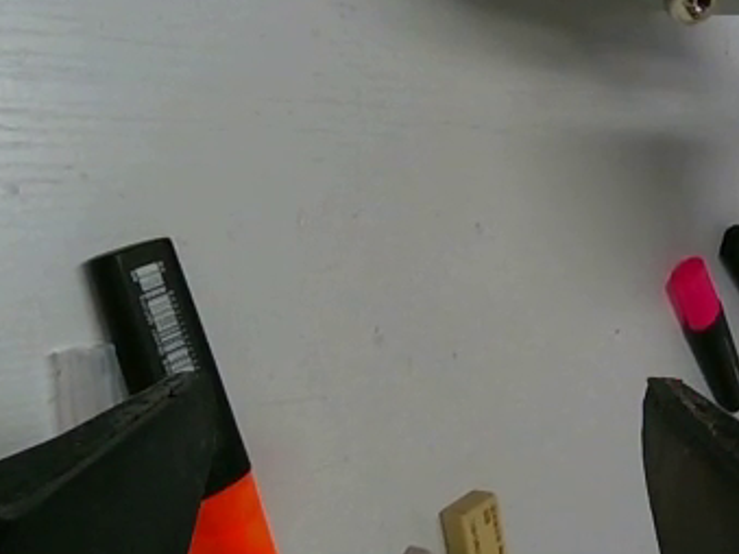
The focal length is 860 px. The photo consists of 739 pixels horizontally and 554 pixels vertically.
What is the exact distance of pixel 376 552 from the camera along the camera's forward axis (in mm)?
309

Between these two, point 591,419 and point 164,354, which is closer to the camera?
point 164,354

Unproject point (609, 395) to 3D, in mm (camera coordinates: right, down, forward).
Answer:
(119, 59, 414)

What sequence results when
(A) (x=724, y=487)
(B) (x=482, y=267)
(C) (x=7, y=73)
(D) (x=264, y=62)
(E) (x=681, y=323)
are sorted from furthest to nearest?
(E) (x=681, y=323) → (B) (x=482, y=267) → (D) (x=264, y=62) → (C) (x=7, y=73) → (A) (x=724, y=487)

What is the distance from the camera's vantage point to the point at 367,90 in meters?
0.311

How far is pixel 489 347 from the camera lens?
35.3cm

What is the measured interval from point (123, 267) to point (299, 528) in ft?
0.355

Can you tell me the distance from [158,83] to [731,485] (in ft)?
0.679

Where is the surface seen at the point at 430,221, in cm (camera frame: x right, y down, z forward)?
(2.4, -2.1, 33.1)

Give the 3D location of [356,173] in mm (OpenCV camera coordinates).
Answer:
(-4, -36, 307)

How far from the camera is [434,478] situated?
1.083 ft

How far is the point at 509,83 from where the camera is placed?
1.197 feet

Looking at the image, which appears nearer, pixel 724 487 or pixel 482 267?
pixel 724 487

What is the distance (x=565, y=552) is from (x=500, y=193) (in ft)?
0.557

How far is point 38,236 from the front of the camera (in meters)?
0.233

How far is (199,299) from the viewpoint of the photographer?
0.264 metres

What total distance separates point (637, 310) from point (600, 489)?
0.309 feet

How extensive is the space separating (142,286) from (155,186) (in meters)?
0.033

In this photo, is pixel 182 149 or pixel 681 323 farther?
pixel 681 323

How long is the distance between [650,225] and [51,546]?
1.306 feet

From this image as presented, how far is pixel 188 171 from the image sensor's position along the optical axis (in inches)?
10.32

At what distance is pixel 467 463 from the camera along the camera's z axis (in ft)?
1.126

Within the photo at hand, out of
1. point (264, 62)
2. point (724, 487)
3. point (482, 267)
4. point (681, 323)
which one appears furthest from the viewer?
point (681, 323)
